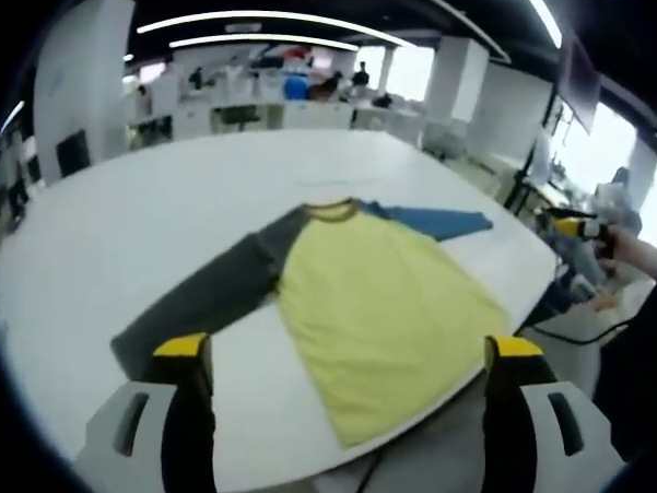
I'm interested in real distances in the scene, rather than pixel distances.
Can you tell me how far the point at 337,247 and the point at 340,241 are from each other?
22 mm

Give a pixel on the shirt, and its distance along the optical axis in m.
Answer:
(380, 308), 0.336 m

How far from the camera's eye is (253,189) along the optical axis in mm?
557

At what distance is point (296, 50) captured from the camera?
14.160ft

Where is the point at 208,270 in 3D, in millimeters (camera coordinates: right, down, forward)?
(-199, 40, 347)

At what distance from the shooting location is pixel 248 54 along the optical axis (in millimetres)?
4117

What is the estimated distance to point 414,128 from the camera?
2372 millimetres

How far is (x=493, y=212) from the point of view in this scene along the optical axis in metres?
0.664

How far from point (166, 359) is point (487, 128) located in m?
5.518

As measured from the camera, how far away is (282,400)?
0.726 feet

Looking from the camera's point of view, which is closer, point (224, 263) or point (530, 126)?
point (224, 263)

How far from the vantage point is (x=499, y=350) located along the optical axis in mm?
76

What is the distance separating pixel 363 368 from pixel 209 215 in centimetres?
42.0

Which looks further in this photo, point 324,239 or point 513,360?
point 324,239

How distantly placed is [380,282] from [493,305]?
23.5 cm

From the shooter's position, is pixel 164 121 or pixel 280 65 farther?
pixel 280 65

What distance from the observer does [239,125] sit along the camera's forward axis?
9.013 ft

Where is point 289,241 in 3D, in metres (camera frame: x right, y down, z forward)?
(-0.073, -0.010, 0.425)

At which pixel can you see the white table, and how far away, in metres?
(151, 215), 0.430 metres
